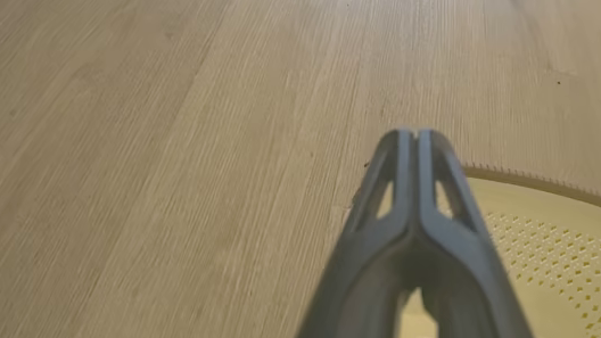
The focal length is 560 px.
Question: Between pixel column 46, row 93 and pixel column 50, row 293, which is further from where the shot was taken?
A) pixel column 50, row 293
B) pixel column 46, row 93
Answer: B

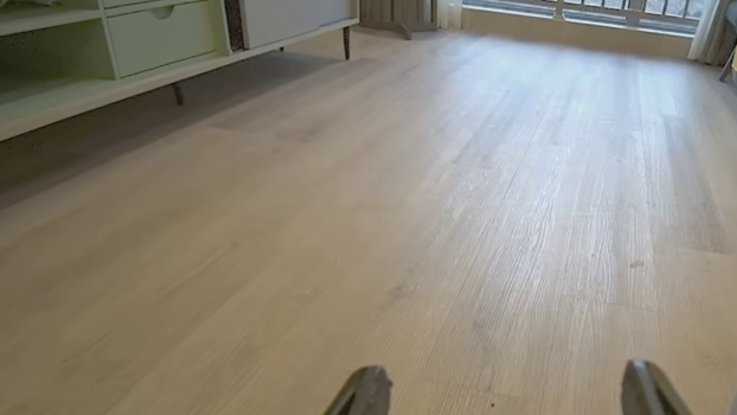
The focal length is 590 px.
Question: Between pixel column 562, row 307 and pixel column 82, row 91, which is further from where the shot was taken?
A) pixel column 562, row 307
B) pixel column 82, row 91
Answer: B

